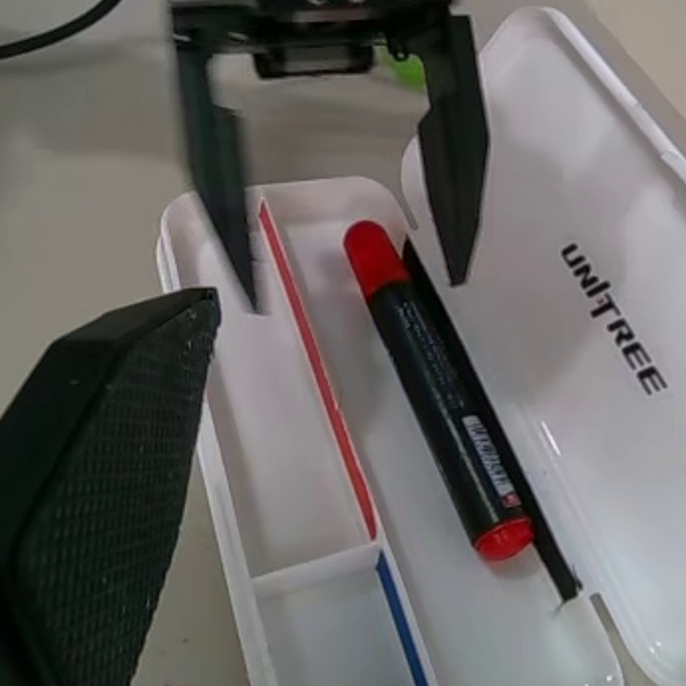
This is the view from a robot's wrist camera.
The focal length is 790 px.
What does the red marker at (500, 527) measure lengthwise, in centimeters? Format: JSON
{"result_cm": 12.6}
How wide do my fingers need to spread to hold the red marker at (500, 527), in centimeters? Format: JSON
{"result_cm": 1.8}
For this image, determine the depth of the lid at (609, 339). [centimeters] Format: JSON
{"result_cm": 24.1}
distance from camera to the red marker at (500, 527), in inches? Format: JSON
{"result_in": 8.9}
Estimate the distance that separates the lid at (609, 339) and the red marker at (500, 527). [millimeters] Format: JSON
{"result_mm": 65}
